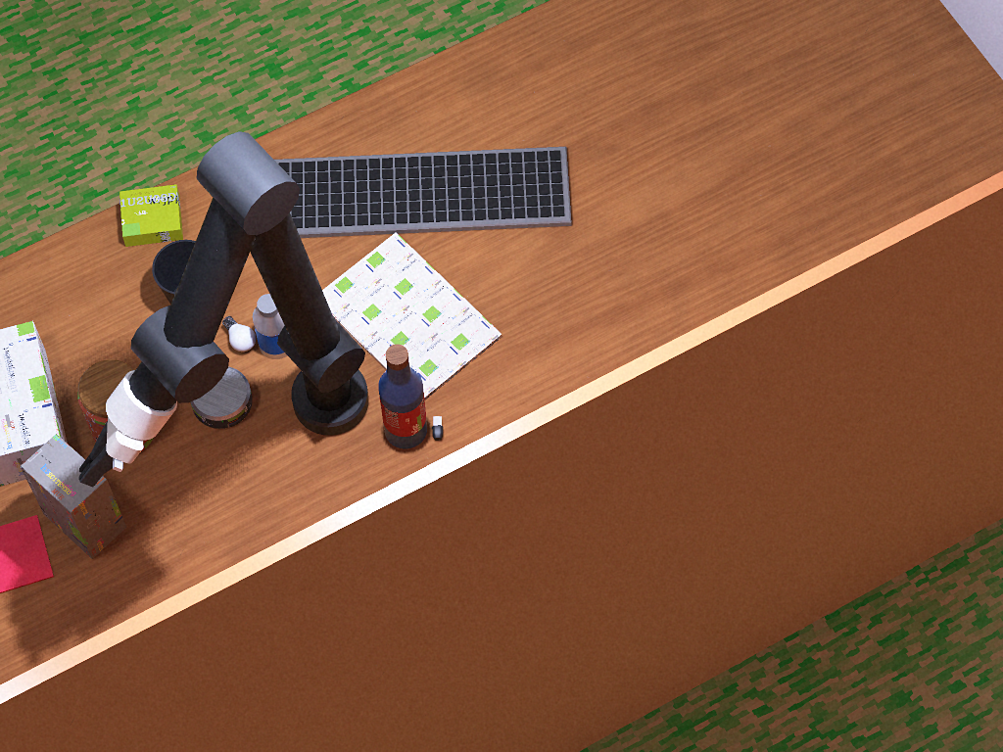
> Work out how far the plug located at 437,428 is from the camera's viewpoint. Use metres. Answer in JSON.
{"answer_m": 3.19}
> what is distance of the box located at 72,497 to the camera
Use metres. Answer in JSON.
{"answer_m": 2.98}
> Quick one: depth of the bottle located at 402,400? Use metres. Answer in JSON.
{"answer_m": 3.06}
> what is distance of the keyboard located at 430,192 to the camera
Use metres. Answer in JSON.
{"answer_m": 3.35}
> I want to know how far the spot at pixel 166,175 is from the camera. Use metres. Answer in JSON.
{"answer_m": 4.47}
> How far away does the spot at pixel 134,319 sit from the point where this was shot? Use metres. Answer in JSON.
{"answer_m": 3.29}
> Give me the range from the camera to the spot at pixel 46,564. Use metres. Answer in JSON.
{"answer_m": 3.12}
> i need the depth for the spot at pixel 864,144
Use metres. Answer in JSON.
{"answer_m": 3.40}
